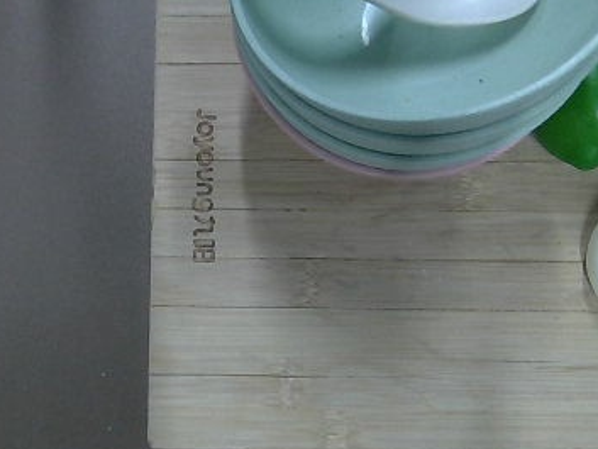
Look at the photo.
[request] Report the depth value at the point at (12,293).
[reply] 14.0 in.
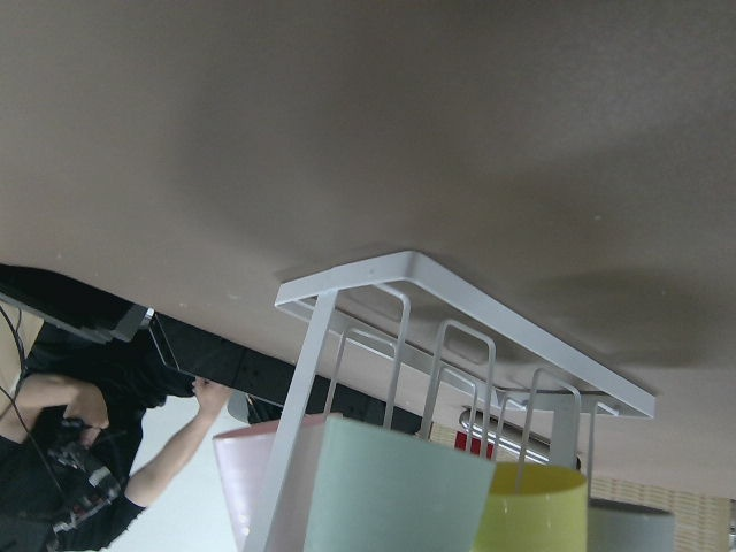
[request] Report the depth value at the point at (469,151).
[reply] 6.5 in.
